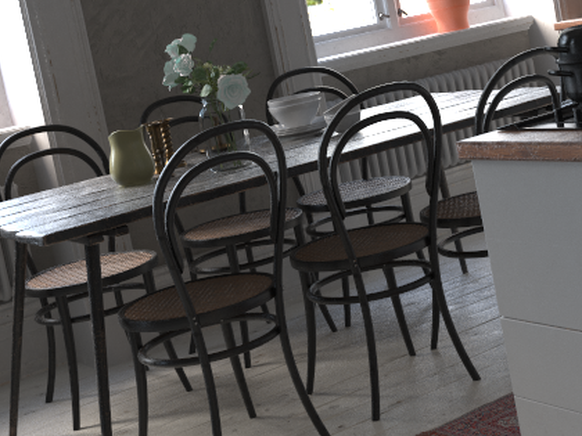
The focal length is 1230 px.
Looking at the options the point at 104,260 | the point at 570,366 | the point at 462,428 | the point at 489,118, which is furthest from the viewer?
the point at 104,260

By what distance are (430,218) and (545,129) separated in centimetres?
126

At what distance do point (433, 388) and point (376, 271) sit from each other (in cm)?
159

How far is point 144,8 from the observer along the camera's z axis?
465 centimetres

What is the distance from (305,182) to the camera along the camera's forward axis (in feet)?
16.4

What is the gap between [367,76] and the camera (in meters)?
5.42

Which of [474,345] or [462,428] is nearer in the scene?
[462,428]

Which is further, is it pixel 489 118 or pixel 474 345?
pixel 474 345

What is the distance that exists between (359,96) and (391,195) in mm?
1192

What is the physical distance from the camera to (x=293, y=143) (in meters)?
4.00

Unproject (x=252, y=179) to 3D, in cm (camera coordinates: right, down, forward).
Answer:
(-10, -11, 340)

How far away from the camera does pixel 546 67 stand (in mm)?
5826

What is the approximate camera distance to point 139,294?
183 inches

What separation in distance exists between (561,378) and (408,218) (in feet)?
7.33

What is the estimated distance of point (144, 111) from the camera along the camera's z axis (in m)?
4.48

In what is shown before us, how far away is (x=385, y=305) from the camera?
4.62 meters

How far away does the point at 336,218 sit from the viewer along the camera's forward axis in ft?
11.1

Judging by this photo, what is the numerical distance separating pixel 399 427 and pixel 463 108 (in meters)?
1.17

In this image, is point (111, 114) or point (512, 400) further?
point (111, 114)

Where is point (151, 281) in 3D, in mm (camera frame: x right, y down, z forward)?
(-442, 201, 4045)

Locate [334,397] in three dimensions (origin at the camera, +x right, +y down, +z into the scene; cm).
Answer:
(13, 53, 372)

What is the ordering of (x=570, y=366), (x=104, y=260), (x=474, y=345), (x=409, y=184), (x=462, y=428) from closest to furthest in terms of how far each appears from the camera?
1. (x=570, y=366)
2. (x=462, y=428)
3. (x=474, y=345)
4. (x=104, y=260)
5. (x=409, y=184)

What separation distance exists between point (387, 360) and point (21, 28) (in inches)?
69.6
